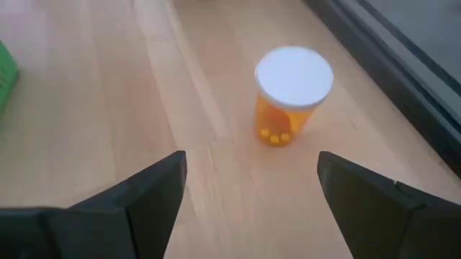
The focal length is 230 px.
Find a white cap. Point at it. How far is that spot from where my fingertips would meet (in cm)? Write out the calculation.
Where the fingertips would meet: at (252, 168), depth: about 10.9 cm
White cap: at (293, 72), depth: about 14.2 cm
Ahead = object depth - fingertip depth = 14.2 - 10.9 = 3.3 cm
Right of the fingertips: about 2.8 cm
Down from the fingertips: about -5.3 cm
Distance = sqrt(ahead^2 + right^2 + down^2) = sqrt(3.3^2 + 2.8^2 + (-5.3)^2) = 6.8 cm
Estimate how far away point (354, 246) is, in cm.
8.1
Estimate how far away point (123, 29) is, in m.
0.257
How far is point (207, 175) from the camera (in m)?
0.179
